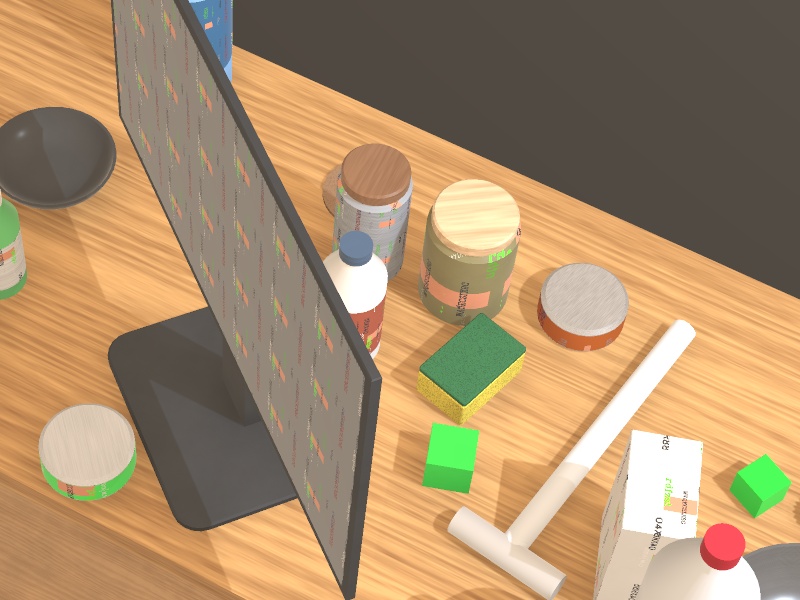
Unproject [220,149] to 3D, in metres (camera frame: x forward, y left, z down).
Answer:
(1.448, 0.136, -0.114)

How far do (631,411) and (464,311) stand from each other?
0.18 m

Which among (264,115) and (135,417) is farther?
(264,115)

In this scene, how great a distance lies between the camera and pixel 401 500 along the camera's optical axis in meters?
1.72

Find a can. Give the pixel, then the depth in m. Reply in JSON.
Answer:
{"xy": [87, 451], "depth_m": 1.686}

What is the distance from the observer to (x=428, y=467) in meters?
1.70

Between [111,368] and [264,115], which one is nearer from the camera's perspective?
[111,368]

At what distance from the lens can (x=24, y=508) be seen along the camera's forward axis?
240.1 centimetres

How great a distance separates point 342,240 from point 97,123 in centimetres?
35.3

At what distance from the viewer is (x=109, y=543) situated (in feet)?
7.82

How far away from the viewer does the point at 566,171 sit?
93.49 inches

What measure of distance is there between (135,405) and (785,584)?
0.61 m

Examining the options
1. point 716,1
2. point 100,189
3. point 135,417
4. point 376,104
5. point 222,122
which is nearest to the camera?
point 222,122

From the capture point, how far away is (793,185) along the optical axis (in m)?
2.20

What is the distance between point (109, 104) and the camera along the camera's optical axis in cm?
195.6

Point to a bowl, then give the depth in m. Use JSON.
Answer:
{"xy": [54, 157], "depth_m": 1.907}

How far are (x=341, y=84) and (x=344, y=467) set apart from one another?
3.748 feet

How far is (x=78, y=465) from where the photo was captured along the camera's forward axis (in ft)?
5.50

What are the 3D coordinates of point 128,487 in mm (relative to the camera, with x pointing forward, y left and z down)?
(1708, 243, 168)
